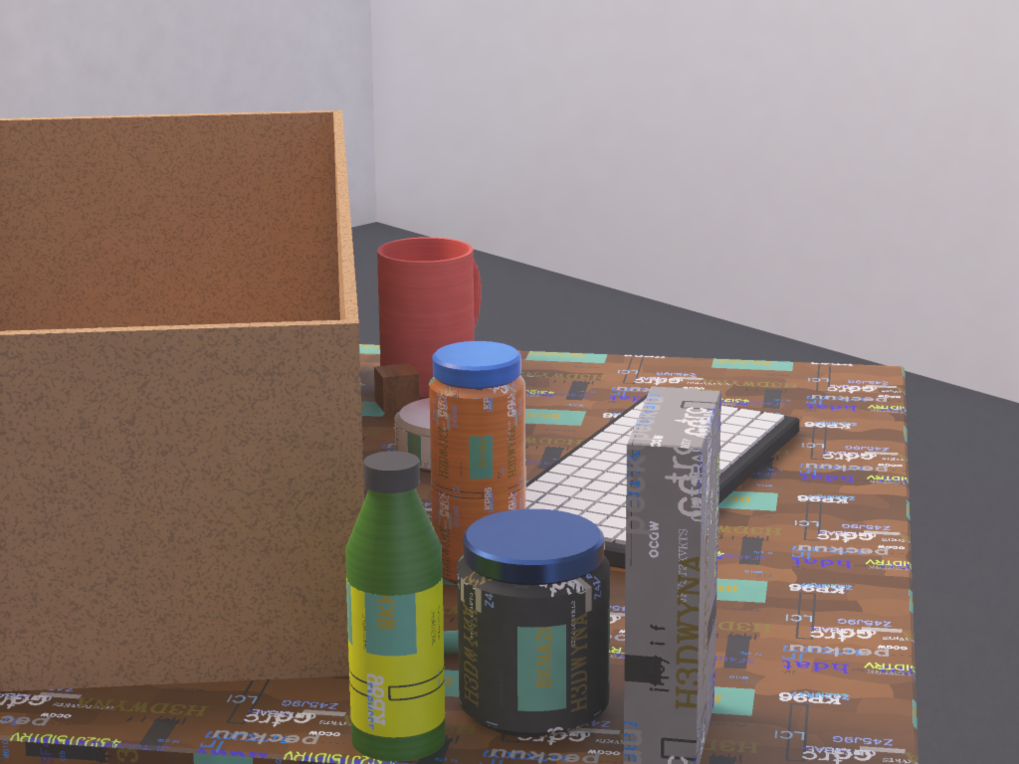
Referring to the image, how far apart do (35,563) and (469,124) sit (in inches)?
172.96

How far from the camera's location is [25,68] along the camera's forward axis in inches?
202.82

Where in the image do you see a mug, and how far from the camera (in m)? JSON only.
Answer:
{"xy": [425, 300], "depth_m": 1.793}

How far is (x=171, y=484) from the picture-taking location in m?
1.285

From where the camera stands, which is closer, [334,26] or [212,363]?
[212,363]

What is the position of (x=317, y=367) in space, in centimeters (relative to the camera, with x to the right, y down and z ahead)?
(-10.9, -0.8, 127.0)

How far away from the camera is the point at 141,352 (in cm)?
125.8

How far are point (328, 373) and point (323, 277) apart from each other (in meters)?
0.603

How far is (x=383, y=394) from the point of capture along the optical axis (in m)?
1.778

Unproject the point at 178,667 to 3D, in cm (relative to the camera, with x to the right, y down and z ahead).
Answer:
(-19.6, 16.9, 132.1)

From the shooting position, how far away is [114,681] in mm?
1321

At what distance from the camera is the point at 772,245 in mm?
4948

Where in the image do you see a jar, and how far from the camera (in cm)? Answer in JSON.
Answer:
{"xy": [533, 622], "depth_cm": 122.8}

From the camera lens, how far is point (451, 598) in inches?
56.65

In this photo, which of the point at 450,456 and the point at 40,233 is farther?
the point at 40,233

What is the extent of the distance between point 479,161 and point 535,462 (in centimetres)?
399.5

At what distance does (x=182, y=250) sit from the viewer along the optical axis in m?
1.849

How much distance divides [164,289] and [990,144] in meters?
2.909

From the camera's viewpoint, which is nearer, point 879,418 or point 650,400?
point 650,400
